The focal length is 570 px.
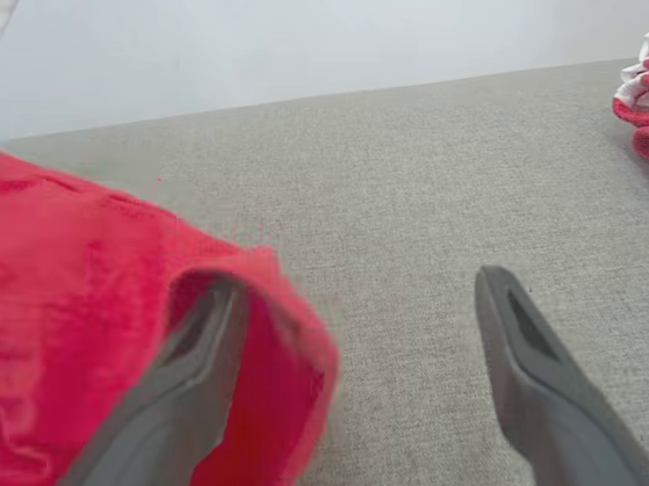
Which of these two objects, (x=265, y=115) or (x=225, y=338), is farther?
(x=265, y=115)

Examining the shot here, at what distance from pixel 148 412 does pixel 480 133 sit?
0.31m

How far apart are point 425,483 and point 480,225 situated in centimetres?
13.2

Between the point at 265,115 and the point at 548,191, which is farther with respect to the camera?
the point at 265,115

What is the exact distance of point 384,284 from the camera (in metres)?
0.24

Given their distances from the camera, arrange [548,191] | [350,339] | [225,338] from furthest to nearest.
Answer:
[548,191] > [350,339] > [225,338]

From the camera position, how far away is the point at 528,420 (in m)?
0.08

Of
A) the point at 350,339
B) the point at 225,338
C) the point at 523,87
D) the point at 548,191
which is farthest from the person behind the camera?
the point at 523,87

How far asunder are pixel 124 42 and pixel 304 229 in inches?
16.79

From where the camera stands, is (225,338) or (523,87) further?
(523,87)

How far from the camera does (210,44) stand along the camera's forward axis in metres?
0.60

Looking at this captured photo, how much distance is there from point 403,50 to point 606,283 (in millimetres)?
443

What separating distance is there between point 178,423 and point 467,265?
18.1 centimetres

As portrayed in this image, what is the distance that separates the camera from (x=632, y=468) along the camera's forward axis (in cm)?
6.5

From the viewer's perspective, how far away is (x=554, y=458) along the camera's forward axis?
71mm

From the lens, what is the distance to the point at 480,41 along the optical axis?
59.9cm

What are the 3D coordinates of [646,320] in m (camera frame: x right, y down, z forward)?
(0.123, 0.029, 0.203)

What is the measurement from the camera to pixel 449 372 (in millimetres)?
198

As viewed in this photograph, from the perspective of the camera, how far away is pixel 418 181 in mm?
302

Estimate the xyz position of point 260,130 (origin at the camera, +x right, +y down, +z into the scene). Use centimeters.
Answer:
(-4.2, -7.7, 39.8)

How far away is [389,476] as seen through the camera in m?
0.17

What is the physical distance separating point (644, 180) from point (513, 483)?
0.621 ft

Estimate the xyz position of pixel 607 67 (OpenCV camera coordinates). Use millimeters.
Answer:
(233, -145, 450)
